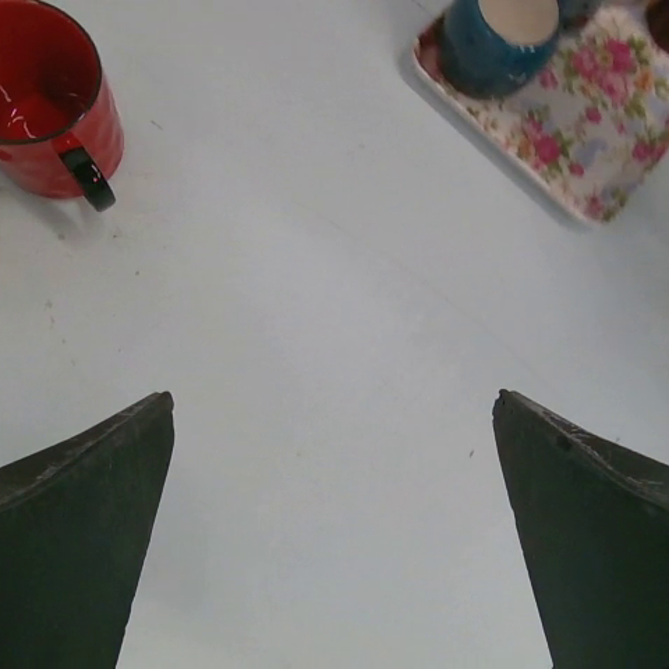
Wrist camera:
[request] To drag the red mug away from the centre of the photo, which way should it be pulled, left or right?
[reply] left
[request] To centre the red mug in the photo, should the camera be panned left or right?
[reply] left
